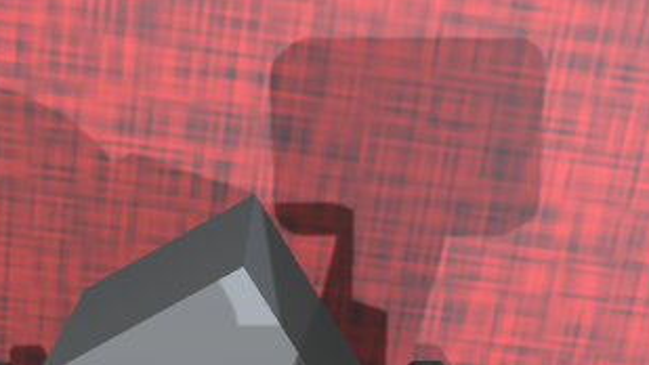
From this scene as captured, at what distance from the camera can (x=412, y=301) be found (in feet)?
0.505

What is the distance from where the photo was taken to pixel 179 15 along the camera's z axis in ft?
0.465

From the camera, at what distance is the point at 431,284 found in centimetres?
15.3

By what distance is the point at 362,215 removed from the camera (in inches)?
5.91

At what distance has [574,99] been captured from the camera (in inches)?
5.75

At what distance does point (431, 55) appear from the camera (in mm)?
144

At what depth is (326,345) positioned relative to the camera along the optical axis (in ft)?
0.461

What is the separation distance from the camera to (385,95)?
145 millimetres

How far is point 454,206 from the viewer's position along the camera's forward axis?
15.0 centimetres
